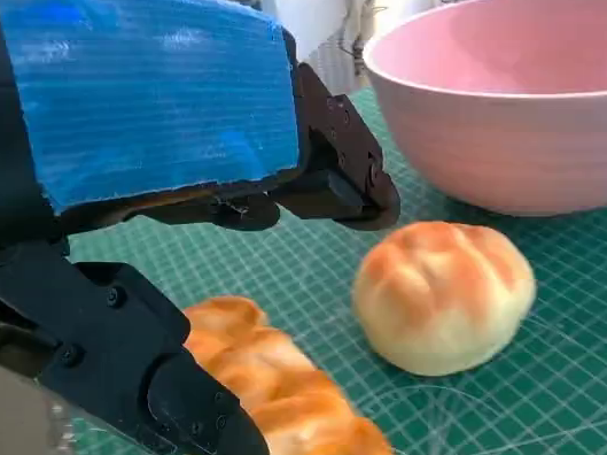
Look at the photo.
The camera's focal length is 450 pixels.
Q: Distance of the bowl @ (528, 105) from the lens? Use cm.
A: It's roughly 18.5 cm from the lens.
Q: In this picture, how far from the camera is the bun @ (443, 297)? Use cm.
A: 18.0 cm.
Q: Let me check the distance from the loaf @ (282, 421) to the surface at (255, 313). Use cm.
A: The distance is about 6.0 cm.
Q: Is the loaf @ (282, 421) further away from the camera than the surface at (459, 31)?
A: No
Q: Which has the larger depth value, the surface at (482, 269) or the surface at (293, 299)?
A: The surface at (293, 299), I'd say.
